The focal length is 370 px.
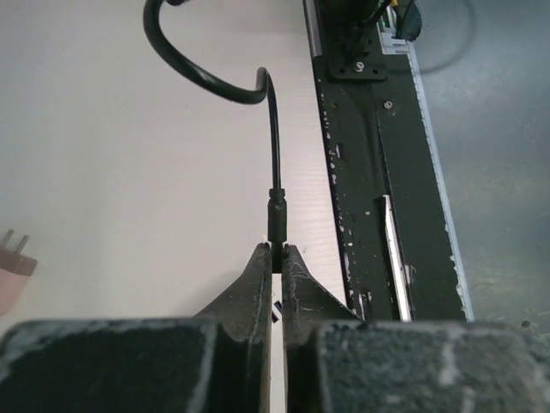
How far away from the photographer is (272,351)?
0.091 m

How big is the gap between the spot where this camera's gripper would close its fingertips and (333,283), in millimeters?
219

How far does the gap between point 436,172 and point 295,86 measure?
0.182 meters

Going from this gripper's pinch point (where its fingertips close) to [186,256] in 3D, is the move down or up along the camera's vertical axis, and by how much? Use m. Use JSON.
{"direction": "down", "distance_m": 0.027}

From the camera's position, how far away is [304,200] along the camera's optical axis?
37.0 centimetres

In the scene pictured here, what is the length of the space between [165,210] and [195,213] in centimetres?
2.7

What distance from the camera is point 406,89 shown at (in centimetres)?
42.1

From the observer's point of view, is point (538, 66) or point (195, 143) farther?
point (538, 66)

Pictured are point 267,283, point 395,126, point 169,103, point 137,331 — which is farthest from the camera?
point 395,126

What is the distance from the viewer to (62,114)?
0.346m

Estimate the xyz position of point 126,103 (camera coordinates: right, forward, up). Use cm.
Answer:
(-14.4, 36.1, 10.0)

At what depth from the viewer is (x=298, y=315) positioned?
3.07 inches

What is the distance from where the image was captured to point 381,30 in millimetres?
442

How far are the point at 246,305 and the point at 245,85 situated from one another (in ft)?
1.118

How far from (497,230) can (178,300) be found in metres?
0.342

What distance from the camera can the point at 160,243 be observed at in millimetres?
333

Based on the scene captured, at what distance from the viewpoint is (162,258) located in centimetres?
33.0

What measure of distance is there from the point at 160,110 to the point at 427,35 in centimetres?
33.8

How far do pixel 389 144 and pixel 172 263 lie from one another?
255 mm

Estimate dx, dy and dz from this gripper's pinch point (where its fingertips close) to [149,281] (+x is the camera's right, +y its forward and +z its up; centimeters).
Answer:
(-11.0, 17.3, -4.7)

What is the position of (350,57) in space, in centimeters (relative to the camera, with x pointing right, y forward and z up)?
(8.4, 41.2, 16.7)

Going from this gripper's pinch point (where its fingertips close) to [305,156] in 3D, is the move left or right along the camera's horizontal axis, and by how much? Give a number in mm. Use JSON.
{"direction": "right", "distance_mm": 30}

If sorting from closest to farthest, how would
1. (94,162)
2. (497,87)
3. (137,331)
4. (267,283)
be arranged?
(137,331)
(267,283)
(94,162)
(497,87)

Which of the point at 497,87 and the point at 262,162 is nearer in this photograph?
the point at 262,162

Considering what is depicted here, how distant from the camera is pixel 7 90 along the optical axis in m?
0.342

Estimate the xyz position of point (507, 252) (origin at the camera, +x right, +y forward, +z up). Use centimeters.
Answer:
(25.3, 39.4, -5.0)
